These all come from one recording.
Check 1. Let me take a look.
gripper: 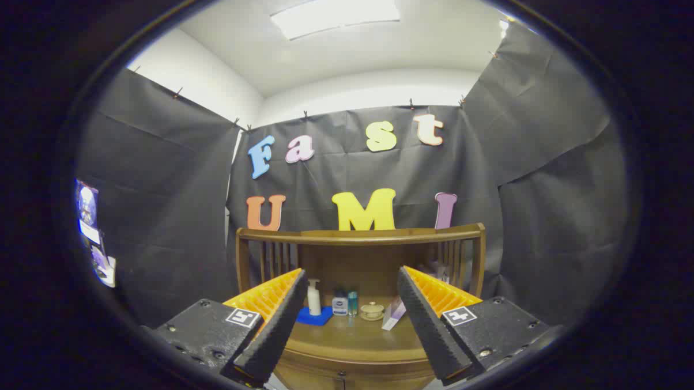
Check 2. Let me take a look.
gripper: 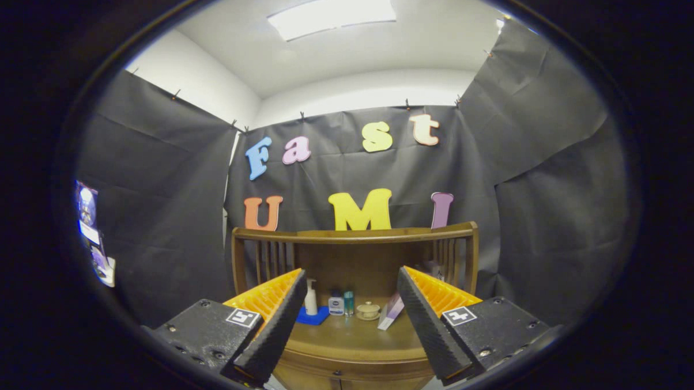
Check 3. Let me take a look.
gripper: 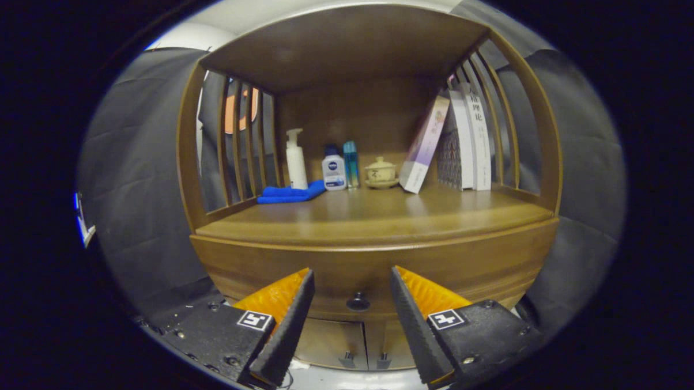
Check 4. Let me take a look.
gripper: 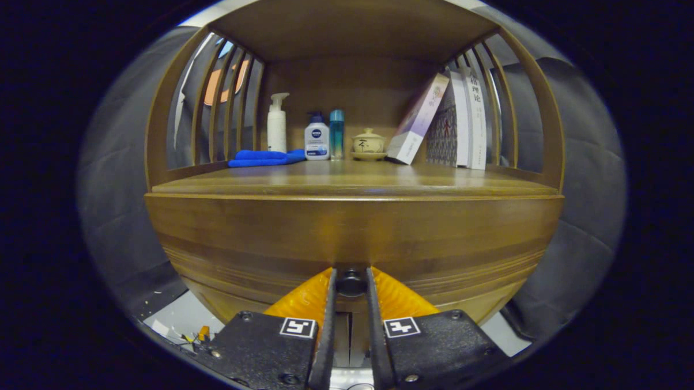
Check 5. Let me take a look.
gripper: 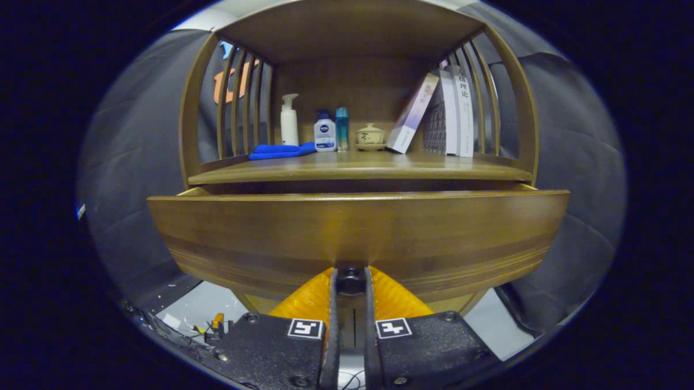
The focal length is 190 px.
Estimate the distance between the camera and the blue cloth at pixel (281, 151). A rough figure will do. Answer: Roughly 41 centimeters
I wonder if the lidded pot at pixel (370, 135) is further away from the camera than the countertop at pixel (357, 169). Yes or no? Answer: Yes
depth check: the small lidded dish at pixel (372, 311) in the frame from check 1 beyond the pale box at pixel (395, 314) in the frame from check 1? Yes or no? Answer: Yes
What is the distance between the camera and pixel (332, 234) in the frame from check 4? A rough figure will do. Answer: Roughly 14 centimeters
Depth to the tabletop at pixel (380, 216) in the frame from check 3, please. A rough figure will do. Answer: Roughly 24 centimeters
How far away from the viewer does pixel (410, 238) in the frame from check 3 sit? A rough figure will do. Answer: Roughly 17 centimeters
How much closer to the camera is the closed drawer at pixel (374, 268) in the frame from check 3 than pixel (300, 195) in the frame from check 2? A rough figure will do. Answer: 92 centimeters
